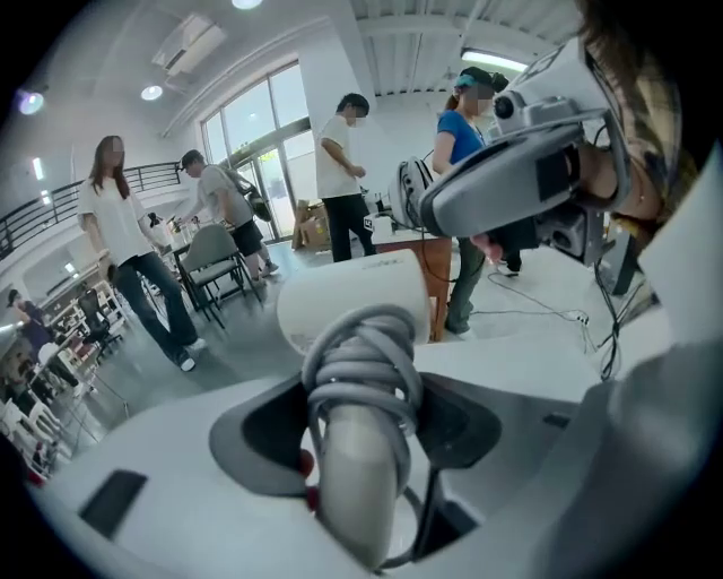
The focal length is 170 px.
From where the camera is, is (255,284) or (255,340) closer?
(255,340)

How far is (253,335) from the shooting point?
1108mm

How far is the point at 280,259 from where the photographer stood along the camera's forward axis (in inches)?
105.43

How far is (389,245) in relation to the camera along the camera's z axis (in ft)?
2.637

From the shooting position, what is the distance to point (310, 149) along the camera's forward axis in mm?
3040

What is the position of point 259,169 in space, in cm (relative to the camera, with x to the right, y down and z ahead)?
(-242.8, -295.3, 329.0)

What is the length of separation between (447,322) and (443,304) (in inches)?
10.81

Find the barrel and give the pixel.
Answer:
(355, 302)

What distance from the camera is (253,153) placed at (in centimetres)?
307.4

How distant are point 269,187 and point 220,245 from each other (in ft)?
11.516

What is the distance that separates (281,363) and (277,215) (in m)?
4.159

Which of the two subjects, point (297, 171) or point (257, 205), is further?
point (297, 171)

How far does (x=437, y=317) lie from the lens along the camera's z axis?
38.94 inches

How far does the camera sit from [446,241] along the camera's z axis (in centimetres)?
76.1

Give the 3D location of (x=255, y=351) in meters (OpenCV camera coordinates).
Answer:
(-0.663, 0.399, 0.965)

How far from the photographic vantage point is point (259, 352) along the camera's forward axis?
37.63 inches

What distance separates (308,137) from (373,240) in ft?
12.783

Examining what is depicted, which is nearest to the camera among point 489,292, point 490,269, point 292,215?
point 489,292
